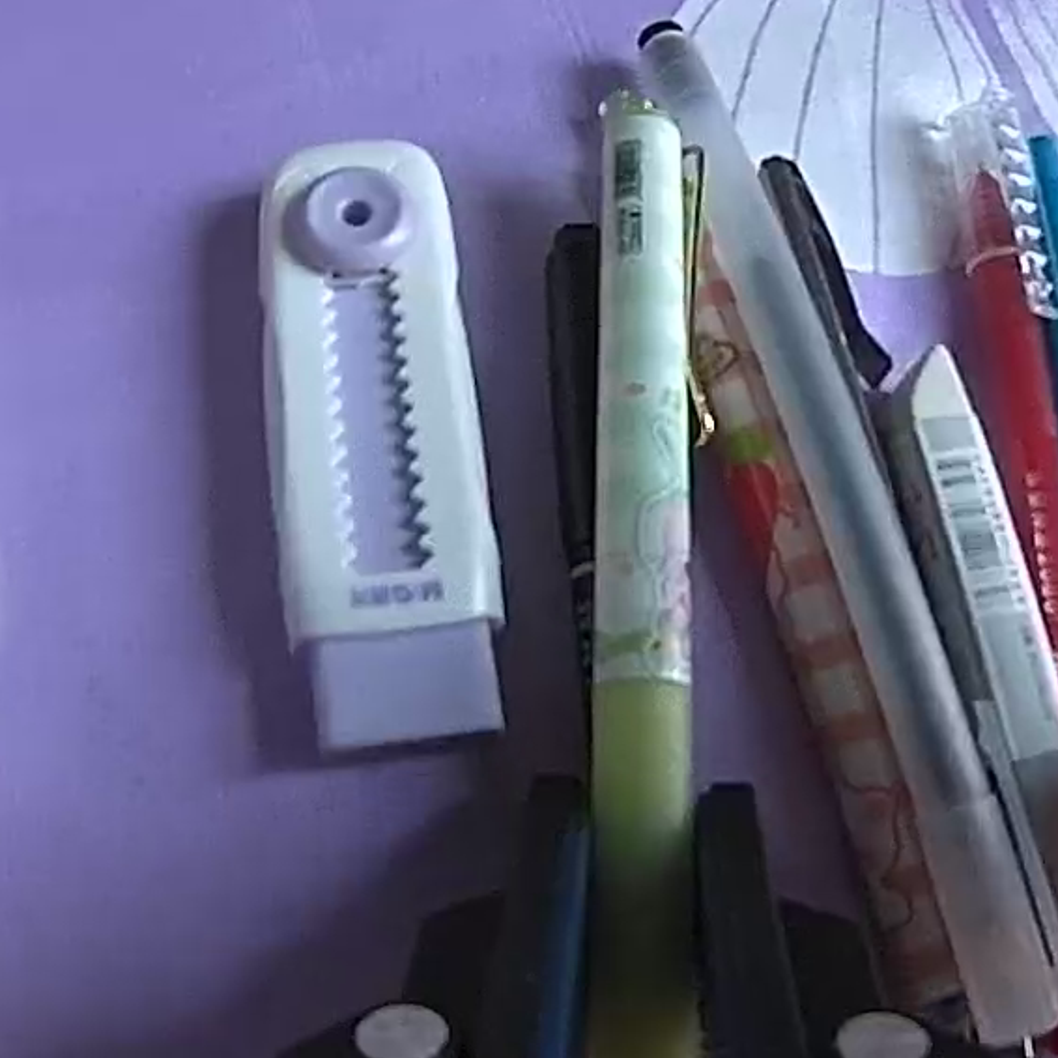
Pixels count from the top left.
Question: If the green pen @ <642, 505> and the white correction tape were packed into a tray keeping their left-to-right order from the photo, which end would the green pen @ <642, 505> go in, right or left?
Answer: Right.

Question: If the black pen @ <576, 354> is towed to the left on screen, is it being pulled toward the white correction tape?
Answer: Yes.

